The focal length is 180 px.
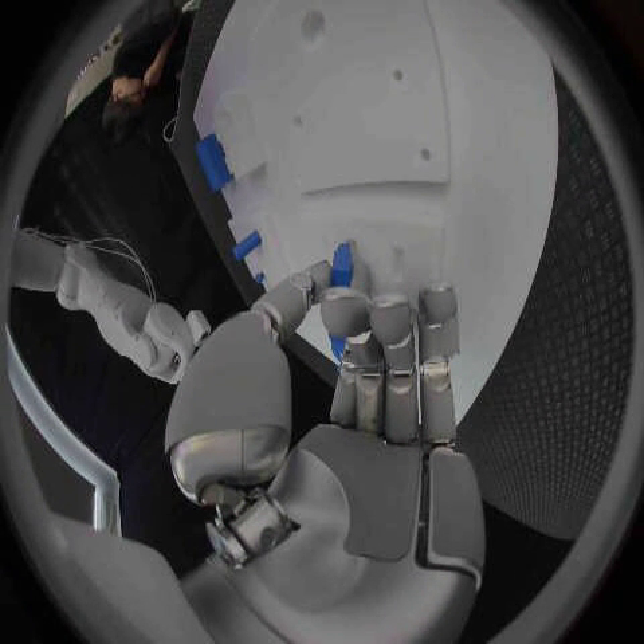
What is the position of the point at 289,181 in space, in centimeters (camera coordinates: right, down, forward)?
(-3.1, -9.9, 14.1)

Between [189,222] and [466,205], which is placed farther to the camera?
[189,222]

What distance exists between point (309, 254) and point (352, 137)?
105 mm

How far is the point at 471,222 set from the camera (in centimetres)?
6.9

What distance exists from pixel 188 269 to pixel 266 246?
0.516 m

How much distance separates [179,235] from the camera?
0.470 m

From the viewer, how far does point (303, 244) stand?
0.570 ft

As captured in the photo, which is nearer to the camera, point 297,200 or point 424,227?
point 424,227

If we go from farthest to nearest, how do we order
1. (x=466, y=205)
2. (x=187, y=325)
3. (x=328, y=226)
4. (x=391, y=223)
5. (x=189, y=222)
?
(x=189, y=222) > (x=187, y=325) > (x=328, y=226) > (x=391, y=223) > (x=466, y=205)

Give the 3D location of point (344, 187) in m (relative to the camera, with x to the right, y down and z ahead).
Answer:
(0.013, -0.073, 0.111)

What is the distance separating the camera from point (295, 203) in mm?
152

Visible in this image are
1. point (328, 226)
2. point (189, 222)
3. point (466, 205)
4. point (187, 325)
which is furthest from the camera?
point (189, 222)

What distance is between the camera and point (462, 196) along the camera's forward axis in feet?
0.216

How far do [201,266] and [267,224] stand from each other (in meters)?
0.527

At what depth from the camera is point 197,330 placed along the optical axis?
0.295 m

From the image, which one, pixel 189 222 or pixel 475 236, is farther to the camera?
pixel 189 222

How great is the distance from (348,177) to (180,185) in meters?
0.629

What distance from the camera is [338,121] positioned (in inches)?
3.07

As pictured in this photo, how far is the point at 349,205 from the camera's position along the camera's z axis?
0.117 m

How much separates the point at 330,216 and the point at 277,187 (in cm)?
7.4

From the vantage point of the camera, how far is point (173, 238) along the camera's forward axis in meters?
0.462

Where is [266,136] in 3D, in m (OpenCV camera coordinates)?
(-0.051, -0.131, 0.124)
